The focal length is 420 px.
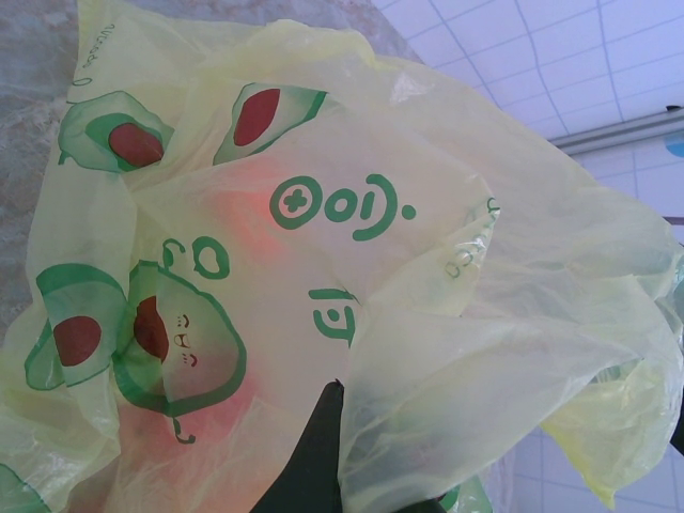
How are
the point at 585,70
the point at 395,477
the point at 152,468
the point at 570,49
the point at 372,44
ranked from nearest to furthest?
1. the point at 395,477
2. the point at 152,468
3. the point at 372,44
4. the point at 570,49
5. the point at 585,70

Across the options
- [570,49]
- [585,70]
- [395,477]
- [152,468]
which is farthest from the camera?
[585,70]

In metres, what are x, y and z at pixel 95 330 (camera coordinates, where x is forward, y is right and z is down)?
(0.157, -0.092, 0.027)

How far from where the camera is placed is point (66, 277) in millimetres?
153

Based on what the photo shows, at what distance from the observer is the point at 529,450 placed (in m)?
0.700

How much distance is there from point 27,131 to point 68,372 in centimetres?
11.1

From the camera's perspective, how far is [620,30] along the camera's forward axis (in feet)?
1.652

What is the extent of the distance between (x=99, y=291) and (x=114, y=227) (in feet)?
0.084

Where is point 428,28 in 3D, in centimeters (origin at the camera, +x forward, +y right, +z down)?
(50.9, 10.7, -28.1)

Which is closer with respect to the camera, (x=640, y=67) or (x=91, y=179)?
(x=91, y=179)

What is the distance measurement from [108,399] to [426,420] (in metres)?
0.140

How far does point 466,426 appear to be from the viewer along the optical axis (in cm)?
7.7

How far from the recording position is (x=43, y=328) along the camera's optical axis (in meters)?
0.168

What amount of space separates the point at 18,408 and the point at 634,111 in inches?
32.83

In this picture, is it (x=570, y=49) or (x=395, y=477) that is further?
(x=570, y=49)

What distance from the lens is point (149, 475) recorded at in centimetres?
19.3

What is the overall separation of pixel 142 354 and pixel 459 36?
52.0 cm

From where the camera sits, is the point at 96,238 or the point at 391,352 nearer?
the point at 391,352

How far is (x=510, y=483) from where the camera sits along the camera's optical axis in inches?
25.27

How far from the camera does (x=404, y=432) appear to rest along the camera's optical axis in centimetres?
7.6

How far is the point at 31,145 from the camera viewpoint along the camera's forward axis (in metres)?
0.186

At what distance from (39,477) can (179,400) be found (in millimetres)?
54

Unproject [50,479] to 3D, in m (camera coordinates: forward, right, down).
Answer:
(0.155, -0.109, 0.083)
